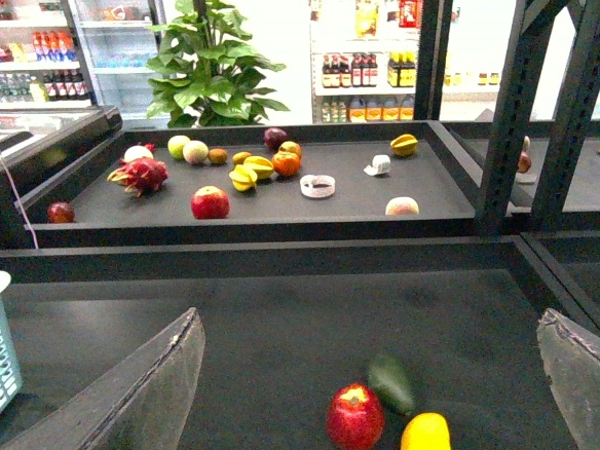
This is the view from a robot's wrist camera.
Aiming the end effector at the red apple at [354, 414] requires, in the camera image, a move down.
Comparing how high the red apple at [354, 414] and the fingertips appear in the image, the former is lower.
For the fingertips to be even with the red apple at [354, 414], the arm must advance 9.5 inches.
